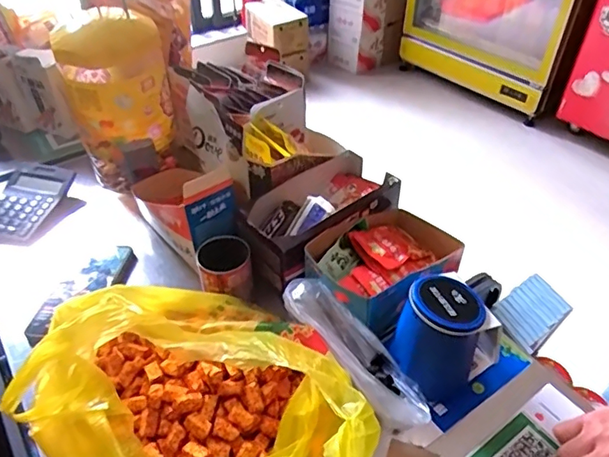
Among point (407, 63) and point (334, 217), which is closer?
point (334, 217)

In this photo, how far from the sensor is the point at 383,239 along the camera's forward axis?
2.145 feet

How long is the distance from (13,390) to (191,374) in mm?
143

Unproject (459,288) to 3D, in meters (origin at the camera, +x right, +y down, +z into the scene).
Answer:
(0.156, 0.061, 0.517)

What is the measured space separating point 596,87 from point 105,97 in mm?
2045

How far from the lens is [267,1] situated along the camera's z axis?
7.455 ft

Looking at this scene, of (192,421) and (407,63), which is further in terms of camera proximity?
(407,63)

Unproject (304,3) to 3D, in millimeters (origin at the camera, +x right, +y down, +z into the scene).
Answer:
(-1, -1009, 2305)

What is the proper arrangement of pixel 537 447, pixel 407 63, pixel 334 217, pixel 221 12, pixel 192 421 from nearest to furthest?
pixel 192 421, pixel 537 447, pixel 334 217, pixel 221 12, pixel 407 63

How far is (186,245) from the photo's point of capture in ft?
2.157

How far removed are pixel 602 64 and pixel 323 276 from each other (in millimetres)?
1972

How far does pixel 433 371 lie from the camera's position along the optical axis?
0.528 meters

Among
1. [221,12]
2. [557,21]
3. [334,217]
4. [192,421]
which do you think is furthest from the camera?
[221,12]

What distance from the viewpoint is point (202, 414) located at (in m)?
0.452

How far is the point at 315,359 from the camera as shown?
449mm

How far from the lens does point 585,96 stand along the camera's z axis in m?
2.126

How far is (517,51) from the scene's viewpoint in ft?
7.417

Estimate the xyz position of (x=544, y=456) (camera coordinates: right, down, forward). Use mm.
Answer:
(236, 224, 504)

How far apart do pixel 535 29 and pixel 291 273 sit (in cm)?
208.2

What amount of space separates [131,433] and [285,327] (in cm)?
16.8

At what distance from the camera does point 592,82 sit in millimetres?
2075

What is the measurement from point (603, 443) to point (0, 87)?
0.899 meters

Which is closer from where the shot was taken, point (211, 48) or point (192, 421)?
point (192, 421)
